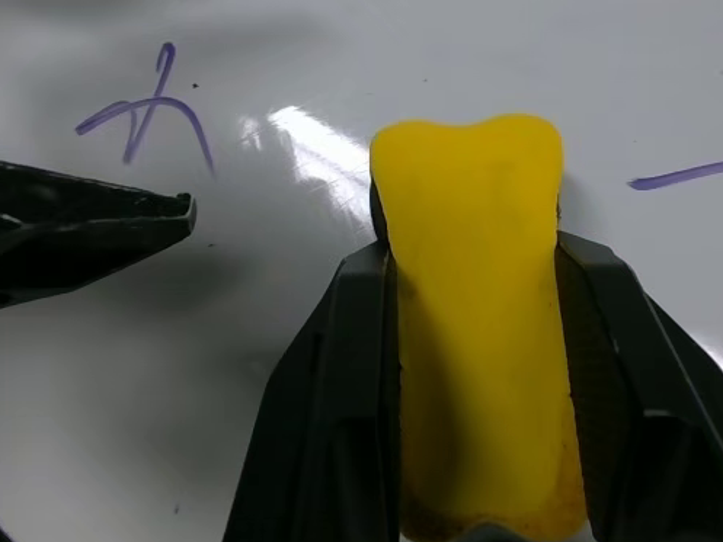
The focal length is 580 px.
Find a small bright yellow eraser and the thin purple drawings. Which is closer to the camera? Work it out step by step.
Small bright yellow eraser: at (477, 294), depth ≈ 9.0 cm
Thin purple drawings: at (146, 119), depth ≈ 14.6 cm
Comparison: 9.0 < 14.6
Closer: small bright yellow eraser
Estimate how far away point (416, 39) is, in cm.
14.0
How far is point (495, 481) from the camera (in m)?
0.083
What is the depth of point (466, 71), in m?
0.136
